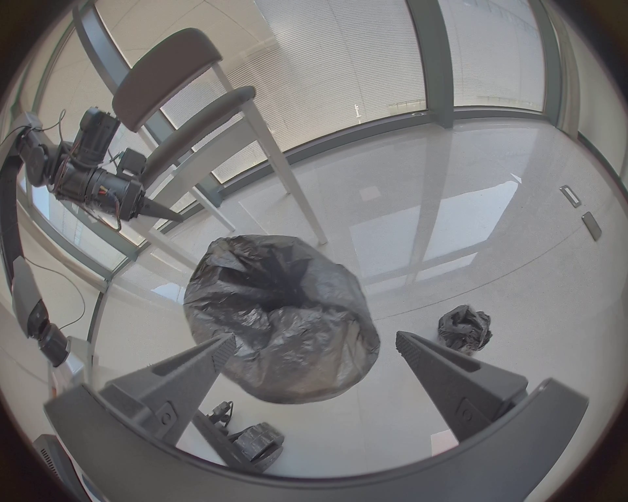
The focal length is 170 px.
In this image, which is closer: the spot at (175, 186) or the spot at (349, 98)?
spot at (175, 186)
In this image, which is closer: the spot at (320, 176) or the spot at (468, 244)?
spot at (468, 244)
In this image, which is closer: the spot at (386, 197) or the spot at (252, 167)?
spot at (386, 197)
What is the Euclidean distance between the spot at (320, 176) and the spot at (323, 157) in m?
0.187
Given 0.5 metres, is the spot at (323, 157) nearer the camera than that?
No.
